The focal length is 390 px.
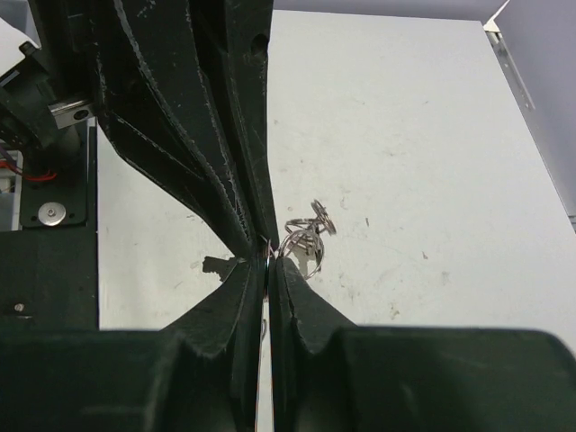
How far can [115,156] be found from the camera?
0.49 metres

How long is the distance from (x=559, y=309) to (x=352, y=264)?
1.044 feet

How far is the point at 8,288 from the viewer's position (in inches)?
15.62

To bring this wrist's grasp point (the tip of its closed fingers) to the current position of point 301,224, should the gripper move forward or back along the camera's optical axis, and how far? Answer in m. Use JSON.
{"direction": "forward", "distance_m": 0.366}

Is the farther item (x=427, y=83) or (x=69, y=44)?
(x=427, y=83)

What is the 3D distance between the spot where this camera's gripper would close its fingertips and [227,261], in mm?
328

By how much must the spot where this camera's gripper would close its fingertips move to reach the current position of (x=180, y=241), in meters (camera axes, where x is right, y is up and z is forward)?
(-0.122, -0.013, 0.319)

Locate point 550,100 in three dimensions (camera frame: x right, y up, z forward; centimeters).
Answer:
(46.7, 20.6, 70.6)

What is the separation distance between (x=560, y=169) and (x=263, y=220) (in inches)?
28.55

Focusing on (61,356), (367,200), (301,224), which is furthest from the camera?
(367,200)

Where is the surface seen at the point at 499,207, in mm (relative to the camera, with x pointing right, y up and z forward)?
(328, 13, 613)

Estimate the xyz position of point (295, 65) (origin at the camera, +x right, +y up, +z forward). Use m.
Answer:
(0.012, 0.240, 0.621)

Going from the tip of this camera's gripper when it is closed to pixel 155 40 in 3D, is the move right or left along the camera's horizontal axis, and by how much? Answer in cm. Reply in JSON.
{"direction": "left", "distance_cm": 2.7}

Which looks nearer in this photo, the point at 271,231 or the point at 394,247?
the point at 271,231

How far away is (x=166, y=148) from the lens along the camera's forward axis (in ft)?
0.48

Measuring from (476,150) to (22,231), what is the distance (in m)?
0.66

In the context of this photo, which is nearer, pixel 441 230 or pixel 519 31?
pixel 441 230

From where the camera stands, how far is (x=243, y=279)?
114mm

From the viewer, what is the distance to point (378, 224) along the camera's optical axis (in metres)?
0.55

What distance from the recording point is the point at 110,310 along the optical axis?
16.49 inches

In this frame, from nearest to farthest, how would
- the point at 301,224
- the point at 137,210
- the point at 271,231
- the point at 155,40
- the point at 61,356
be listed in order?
the point at 61,356
the point at 155,40
the point at 271,231
the point at 137,210
the point at 301,224

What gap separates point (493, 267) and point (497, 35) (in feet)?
1.66

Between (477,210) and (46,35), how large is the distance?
604mm

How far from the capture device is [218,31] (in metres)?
0.12

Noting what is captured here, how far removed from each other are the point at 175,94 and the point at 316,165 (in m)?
0.45

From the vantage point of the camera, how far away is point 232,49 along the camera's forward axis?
118mm

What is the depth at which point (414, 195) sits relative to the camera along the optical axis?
0.58m
